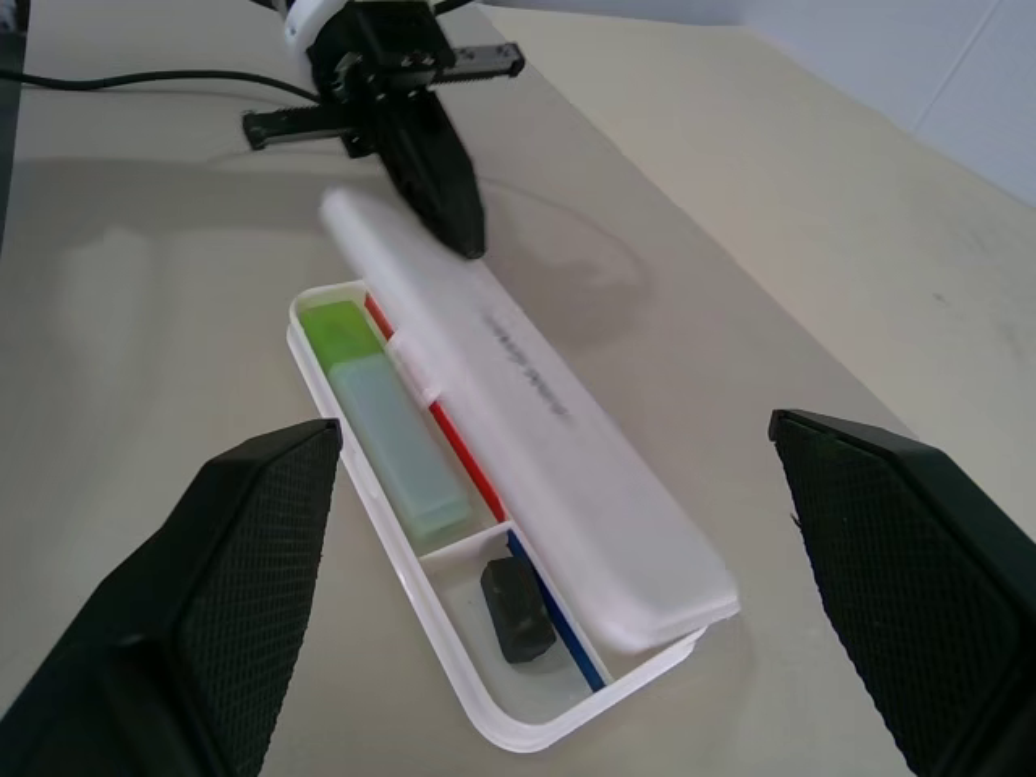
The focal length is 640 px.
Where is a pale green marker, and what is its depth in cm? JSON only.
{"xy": [423, 486], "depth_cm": 22.6}
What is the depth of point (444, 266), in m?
0.278
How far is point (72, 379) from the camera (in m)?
0.245
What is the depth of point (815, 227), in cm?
45.0
